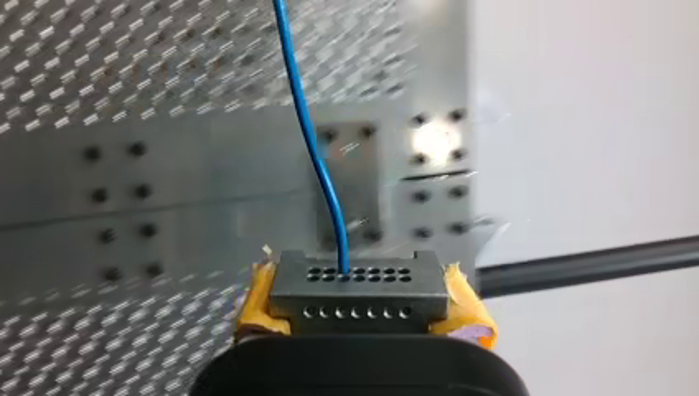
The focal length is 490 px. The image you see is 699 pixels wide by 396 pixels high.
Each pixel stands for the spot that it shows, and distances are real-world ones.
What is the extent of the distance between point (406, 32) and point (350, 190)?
127mm

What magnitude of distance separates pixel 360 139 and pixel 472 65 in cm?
12.6

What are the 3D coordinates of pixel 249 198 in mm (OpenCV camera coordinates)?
(-79, -10, 383)

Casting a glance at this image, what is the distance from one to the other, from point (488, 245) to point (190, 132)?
0.877 feet

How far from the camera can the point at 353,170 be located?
0.385 m

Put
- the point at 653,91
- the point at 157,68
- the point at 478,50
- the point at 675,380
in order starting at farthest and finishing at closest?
1. the point at 675,380
2. the point at 653,91
3. the point at 478,50
4. the point at 157,68

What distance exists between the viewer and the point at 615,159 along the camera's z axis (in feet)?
1.503

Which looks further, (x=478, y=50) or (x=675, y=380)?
(x=675, y=380)

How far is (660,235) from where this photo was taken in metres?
0.479

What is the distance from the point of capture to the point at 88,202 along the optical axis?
368 millimetres

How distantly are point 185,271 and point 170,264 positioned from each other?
0.040 ft

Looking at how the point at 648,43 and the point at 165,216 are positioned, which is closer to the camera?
the point at 165,216

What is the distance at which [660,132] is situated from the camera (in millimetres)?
458

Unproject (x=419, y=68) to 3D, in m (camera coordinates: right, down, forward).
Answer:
(0.052, -0.110, 0.382)

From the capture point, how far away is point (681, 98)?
454mm

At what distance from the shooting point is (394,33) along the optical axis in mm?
375

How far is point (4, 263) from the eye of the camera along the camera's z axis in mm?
368
